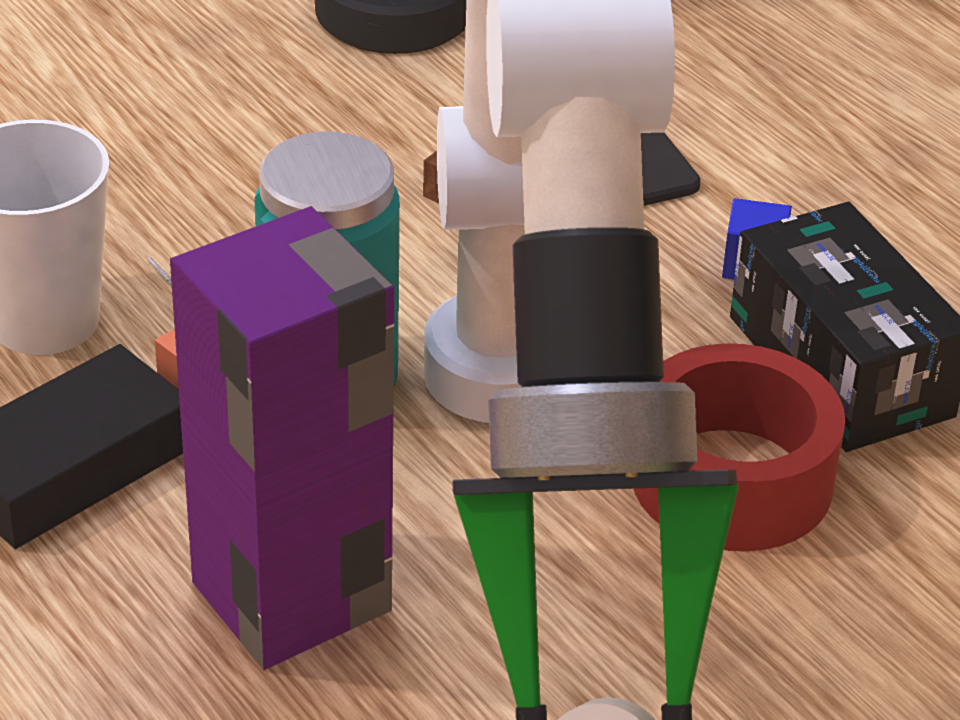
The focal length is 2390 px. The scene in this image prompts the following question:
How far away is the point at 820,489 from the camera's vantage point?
1186 mm

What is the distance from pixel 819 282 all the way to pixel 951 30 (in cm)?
37.6

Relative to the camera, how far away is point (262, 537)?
106.4cm

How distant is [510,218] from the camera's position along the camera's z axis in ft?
3.867

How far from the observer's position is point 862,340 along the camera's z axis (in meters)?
1.221

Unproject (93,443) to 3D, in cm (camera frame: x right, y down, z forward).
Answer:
(-19.2, 4.2, 118.7)

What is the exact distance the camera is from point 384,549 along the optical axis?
112.0 centimetres

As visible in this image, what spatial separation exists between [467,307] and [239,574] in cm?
21.1

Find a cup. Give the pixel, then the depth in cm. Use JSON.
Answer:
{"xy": [52, 238], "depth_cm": 122.8}

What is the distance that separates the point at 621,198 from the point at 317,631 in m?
0.315

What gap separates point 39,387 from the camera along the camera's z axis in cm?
121.8

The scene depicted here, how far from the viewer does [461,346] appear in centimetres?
124.9

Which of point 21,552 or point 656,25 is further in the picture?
point 21,552

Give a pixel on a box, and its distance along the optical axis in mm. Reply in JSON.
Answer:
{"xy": [83, 441], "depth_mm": 1188}

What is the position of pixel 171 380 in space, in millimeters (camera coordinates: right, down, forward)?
(-159, 11, 1233)

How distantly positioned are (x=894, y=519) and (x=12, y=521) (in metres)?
0.440

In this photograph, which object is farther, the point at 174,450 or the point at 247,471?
the point at 174,450

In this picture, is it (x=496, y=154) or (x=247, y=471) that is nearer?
(x=247, y=471)

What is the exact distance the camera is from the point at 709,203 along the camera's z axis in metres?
1.410
